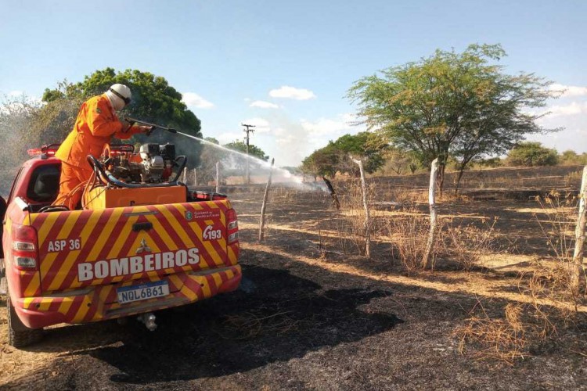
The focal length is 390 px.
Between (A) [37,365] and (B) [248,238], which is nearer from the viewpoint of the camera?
(A) [37,365]

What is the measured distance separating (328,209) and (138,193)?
11.6m

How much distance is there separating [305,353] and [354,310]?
1.24 meters

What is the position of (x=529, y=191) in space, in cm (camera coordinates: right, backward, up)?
(1156, -1922, 17)

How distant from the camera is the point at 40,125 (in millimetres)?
20469

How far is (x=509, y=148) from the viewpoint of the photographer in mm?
19547

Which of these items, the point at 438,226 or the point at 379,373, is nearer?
the point at 379,373

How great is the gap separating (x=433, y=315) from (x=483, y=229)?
265 inches

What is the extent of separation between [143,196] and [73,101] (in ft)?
69.2

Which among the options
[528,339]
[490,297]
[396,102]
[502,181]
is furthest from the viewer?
[502,181]

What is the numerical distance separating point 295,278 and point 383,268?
1.61 m

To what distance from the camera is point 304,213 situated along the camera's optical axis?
563 inches

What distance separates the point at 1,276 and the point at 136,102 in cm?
2548

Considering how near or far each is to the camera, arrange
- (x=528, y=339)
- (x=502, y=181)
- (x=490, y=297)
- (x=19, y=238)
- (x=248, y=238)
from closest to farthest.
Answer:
(x=19, y=238), (x=528, y=339), (x=490, y=297), (x=248, y=238), (x=502, y=181)

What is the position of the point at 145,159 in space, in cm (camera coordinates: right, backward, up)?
(-178, -470, 44)

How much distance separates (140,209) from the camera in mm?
3629

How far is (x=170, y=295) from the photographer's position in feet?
12.3

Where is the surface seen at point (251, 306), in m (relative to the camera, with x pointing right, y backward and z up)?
(-0.54, -5.07, -1.44)

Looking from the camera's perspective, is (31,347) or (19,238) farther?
(31,347)

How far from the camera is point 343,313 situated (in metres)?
4.72

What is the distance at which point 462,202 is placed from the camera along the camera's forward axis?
17.6 m

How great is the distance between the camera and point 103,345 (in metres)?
4.04

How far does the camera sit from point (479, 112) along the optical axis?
60.2 ft
